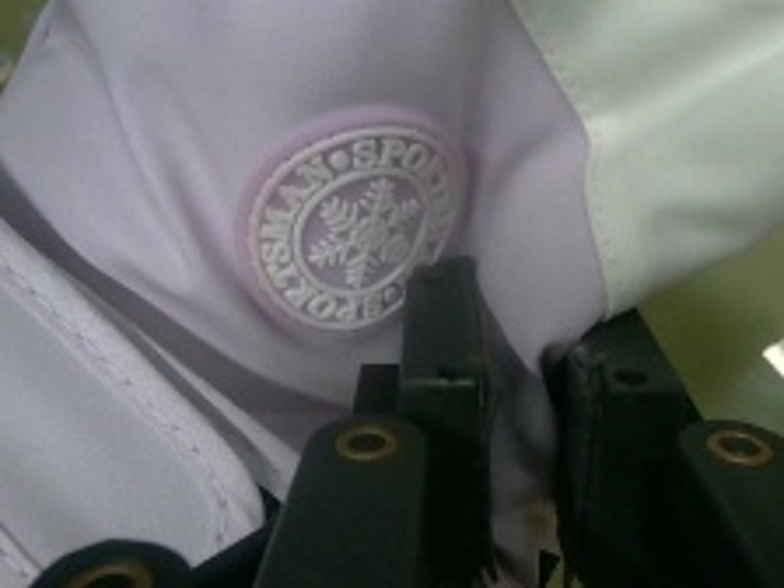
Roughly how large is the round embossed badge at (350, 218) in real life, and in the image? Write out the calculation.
True size ≈ 2.4 cm
Edges: (284, 309), (414, 132)
Apparent size = √((414 − 284)² + (309 − 132)²) = 220 px
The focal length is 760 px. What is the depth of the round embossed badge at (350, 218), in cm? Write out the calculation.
Depth = focal length × true size ÷ apparent size = 760 × 2.4 ÷ 220 = 8.3 cm
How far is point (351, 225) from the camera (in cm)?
8.3
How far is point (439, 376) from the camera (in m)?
0.075
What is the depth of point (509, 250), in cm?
8.8
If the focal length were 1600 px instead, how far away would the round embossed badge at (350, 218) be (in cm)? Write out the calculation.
Depth = focal length × true size ÷ apparent size = 1600 × 2.4 ÷ 220 = 17.5 cm
